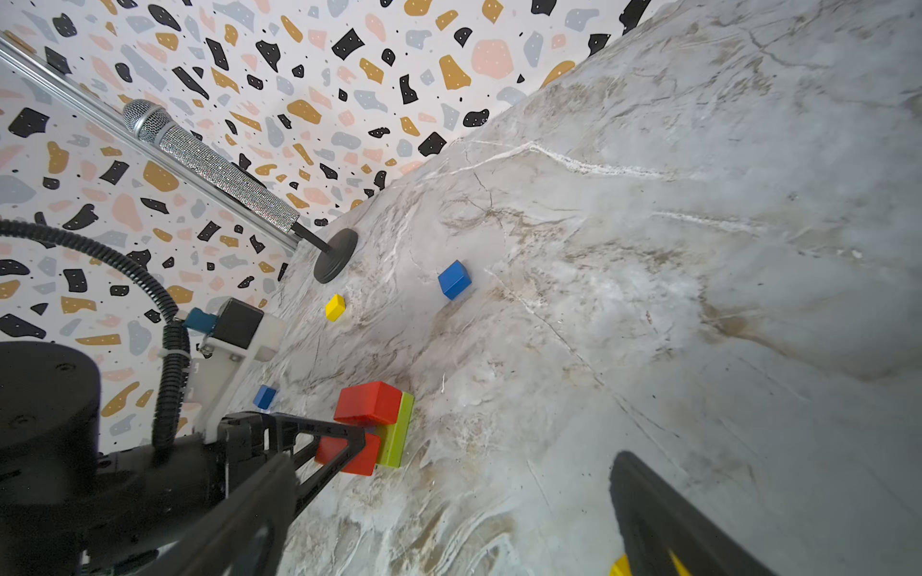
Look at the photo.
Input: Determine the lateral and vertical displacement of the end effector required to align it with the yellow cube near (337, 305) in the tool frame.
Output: 175 millimeters left / 163 millimeters down.
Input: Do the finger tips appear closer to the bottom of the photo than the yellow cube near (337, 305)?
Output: Yes.
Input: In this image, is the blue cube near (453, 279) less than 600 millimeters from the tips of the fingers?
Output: Yes.
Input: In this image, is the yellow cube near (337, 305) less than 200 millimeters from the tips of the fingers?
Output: No.
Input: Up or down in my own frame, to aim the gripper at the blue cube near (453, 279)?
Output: Down.
